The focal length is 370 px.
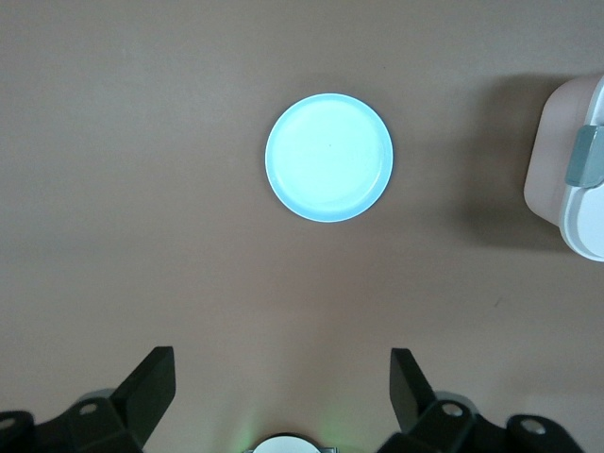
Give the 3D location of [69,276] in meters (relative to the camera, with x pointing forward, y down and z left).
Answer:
(0.621, 0.078, 0.404)

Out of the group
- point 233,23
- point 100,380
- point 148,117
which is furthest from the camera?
point 100,380

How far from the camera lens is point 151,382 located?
129 mm

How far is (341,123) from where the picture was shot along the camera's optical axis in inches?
20.76

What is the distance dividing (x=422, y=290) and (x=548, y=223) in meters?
0.22

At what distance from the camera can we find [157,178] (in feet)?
1.86

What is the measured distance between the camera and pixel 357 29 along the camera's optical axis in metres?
0.50

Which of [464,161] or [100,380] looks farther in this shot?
[100,380]

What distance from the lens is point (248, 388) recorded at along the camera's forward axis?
67.9cm

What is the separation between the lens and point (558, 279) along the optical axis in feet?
1.96

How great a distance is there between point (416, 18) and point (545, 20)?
0.564 ft

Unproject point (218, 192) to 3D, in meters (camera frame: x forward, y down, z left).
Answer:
(0.570, -0.060, 0.135)

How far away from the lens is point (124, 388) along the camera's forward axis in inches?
4.62

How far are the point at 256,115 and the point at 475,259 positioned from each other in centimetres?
41.2

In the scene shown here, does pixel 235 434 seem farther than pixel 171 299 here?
Yes

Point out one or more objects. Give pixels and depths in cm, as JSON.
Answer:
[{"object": "blue plate", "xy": [329, 157], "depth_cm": 54.4}]

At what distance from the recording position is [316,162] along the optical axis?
546 mm

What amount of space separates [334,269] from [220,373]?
11.53 inches
